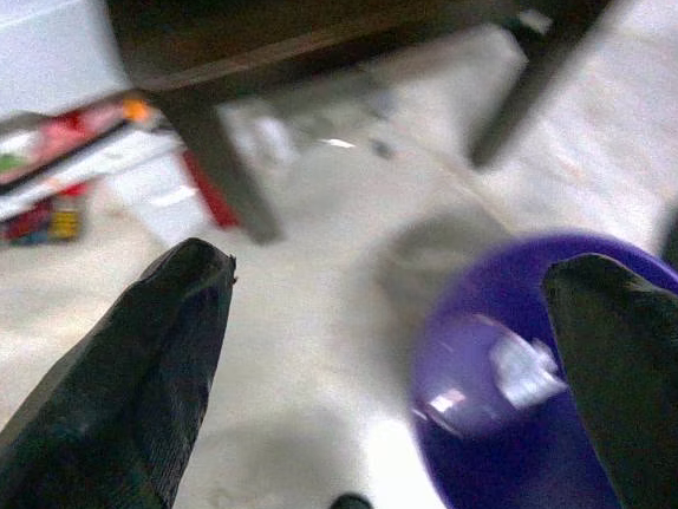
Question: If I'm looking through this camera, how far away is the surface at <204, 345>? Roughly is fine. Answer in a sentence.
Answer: The surface at <204, 345> sits 8 cm from the camera.

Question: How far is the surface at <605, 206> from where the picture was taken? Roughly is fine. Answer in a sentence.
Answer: In this image, the depth of the surface at <605, 206> is roughly 73 cm.

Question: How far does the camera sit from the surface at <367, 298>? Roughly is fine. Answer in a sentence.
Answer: The depth at the surface at <367, 298> is 69 cm.

